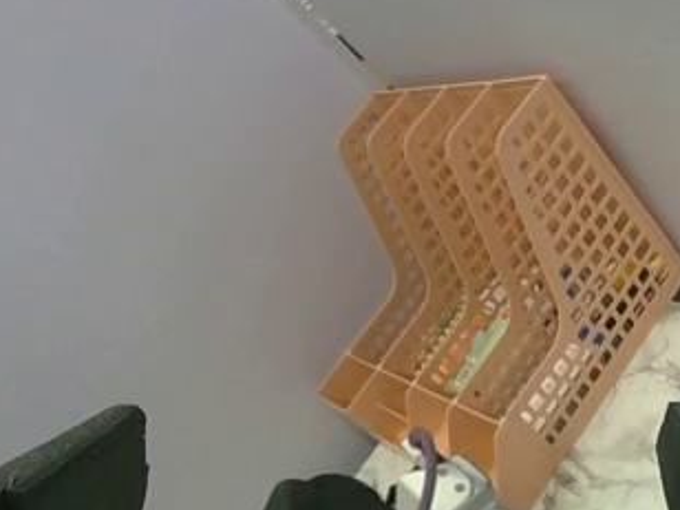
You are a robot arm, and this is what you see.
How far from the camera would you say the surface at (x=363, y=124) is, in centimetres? 102.1
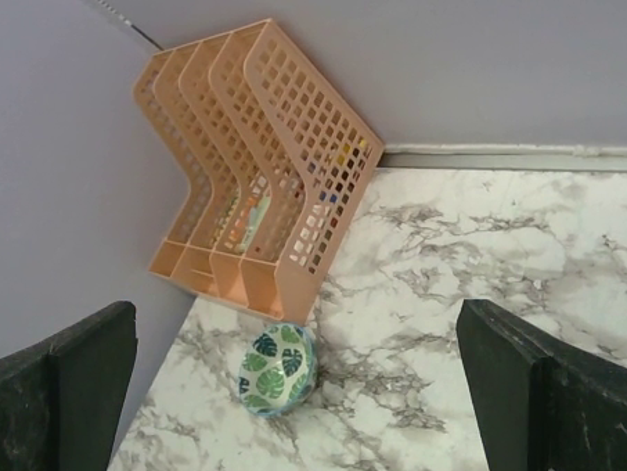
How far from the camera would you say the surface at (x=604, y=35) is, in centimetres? 49.1
